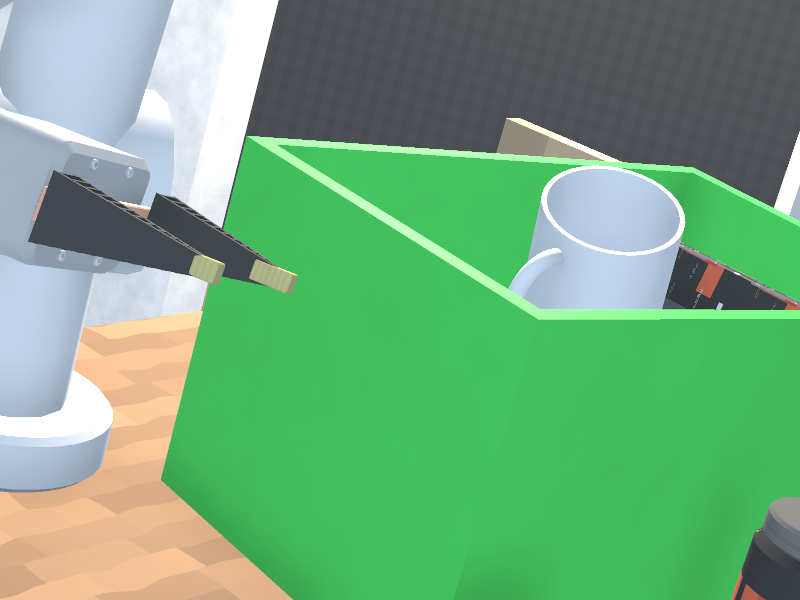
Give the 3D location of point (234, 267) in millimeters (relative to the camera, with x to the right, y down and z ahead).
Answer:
(-74, -14, 888)

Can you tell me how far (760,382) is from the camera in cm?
108.6

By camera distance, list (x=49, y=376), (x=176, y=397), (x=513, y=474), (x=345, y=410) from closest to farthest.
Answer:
(x=513, y=474) < (x=345, y=410) < (x=49, y=376) < (x=176, y=397)

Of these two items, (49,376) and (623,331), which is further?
(49,376)

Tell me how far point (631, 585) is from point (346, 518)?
16.1cm

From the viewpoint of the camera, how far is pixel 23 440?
1.125 metres

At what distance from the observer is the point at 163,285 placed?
114.50 inches

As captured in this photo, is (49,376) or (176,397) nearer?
(49,376)

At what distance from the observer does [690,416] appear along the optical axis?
106.0cm

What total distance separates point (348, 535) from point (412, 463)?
67mm

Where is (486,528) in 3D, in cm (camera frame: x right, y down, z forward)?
(4.3, 11.4, 99.6)

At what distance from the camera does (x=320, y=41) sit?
176.28 inches

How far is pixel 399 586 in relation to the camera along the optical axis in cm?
103.5

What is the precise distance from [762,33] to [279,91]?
108.1cm

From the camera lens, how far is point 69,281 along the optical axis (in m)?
1.132

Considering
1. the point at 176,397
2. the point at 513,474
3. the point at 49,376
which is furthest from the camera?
the point at 176,397

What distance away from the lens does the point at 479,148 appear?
447.2 centimetres

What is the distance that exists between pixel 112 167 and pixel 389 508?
0.880ft

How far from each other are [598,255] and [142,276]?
1.875 m

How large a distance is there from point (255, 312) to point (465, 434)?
0.187 m

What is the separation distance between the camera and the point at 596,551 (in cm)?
105.8

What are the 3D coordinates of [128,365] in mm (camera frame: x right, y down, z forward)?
(-185, 45, 1365)
